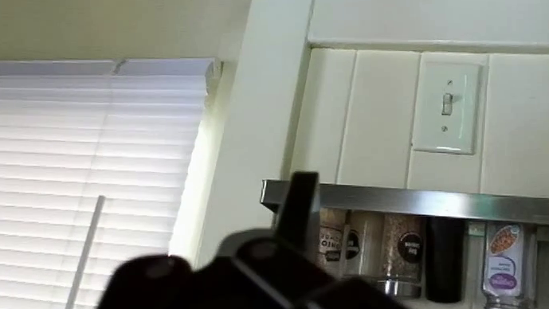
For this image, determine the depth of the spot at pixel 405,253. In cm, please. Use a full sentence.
The spot at pixel 405,253 is at a depth of 61.5cm.

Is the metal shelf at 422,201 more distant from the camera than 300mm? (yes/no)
yes

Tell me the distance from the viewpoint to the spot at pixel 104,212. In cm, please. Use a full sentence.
Relative to the camera, the spot at pixel 104,212 sits at a depth of 88.1cm.

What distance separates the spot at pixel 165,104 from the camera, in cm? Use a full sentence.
From the viewpoint of this photo, the spot at pixel 165,104 is 90.1cm away.

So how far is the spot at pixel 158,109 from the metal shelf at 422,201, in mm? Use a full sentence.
From the spot at pixel 158,109 to the metal shelf at 422,201 it is 466mm.

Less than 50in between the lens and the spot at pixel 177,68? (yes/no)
yes

